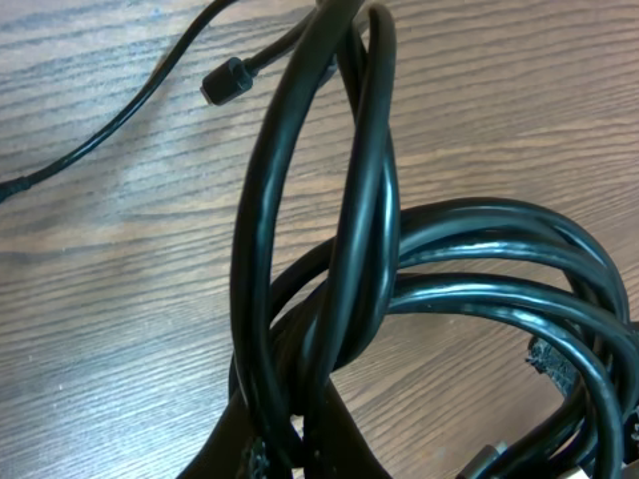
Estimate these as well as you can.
Depth comparison of the surface at (221, 136) and the surface at (301, 398): the farther is the surface at (221, 136).
The depth of the surface at (535, 141) is 39 cm.
In the comparison between the surface at (365, 216) and the surface at (309, 160), the closer to the camera is the surface at (365, 216).
Along the camera's viewing axis, the surface at (163, 423) is 25 cm out.
